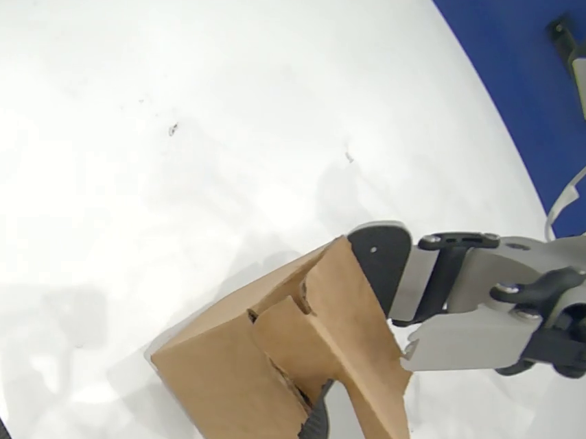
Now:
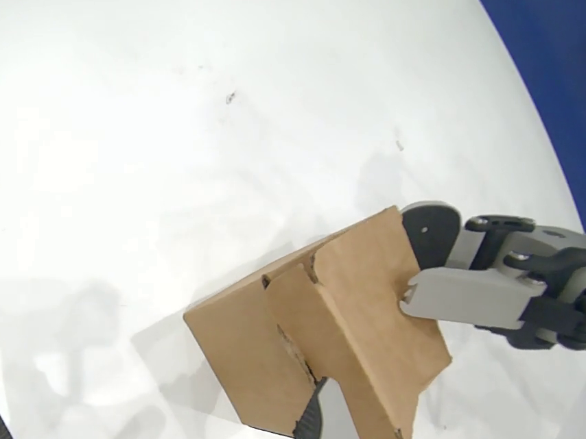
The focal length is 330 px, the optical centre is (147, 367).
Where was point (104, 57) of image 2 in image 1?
[49, 97]
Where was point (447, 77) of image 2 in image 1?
[402, 75]
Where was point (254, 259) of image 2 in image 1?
[215, 285]
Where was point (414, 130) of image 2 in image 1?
[369, 135]
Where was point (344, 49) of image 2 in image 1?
[294, 60]
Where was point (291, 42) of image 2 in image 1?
[238, 60]
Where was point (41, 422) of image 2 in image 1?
out of view
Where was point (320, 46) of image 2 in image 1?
[269, 61]
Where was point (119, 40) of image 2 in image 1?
[63, 78]
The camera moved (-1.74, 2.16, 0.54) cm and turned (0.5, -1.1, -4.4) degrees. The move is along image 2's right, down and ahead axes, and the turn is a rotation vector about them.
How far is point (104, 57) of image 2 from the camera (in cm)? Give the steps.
Same point in image 1: (49, 97)
Lens distortion: too large to triangulate
Depth ≈ 19.0 cm
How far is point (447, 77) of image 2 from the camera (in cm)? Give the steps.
Same point in image 1: (402, 75)
Lens distortion: too large to triangulate
Depth ≈ 28.3 cm
